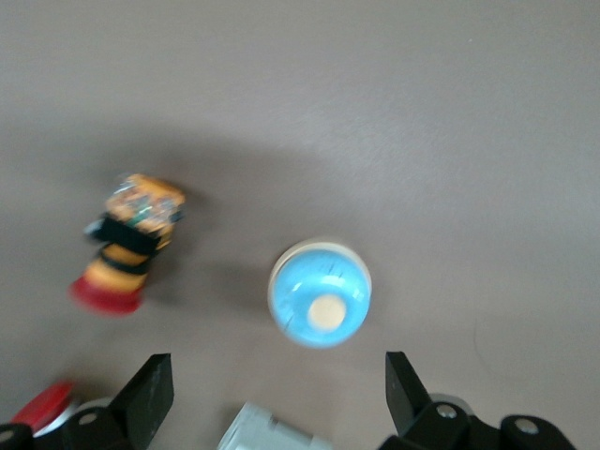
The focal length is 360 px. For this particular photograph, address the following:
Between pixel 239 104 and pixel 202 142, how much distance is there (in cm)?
3.2

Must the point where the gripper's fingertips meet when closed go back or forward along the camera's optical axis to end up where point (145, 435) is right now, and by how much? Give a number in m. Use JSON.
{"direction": "back", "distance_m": 0.041}

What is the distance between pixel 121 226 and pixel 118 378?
115 millimetres

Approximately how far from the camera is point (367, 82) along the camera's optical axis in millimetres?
216

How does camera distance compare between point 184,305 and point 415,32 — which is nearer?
point 415,32

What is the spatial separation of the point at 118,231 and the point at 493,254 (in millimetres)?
233

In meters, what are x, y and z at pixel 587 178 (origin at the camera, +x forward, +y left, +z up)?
(0.235, -0.187, 0.031)

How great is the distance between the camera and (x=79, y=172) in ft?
0.708

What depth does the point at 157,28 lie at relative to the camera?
20.4 cm

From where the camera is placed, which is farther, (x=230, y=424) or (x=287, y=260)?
(x=230, y=424)

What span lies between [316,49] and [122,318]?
207mm

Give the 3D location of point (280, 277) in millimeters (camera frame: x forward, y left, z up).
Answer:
(212, 12, -30)

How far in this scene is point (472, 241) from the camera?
23.9cm

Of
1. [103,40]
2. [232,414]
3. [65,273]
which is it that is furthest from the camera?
[232,414]

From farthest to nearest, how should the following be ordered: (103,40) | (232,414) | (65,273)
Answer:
(232,414) → (65,273) → (103,40)

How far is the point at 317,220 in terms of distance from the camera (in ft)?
0.756

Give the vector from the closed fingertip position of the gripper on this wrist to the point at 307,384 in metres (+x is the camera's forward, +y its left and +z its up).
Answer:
(0.087, -0.014, -0.050)

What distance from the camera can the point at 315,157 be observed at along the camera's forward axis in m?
0.223

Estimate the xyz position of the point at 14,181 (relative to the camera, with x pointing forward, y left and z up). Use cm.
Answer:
(21.4, 17.1, 2.7)

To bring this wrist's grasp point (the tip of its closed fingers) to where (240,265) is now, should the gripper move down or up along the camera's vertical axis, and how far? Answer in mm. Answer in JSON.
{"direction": "up", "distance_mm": 35}

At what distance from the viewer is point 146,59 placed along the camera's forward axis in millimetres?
207

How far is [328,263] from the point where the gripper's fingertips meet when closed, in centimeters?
6.4

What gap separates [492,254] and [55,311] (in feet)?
0.945

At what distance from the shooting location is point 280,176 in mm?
224

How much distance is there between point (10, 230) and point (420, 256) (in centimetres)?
25.7

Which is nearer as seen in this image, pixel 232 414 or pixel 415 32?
pixel 415 32

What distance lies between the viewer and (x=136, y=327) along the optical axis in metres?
0.236
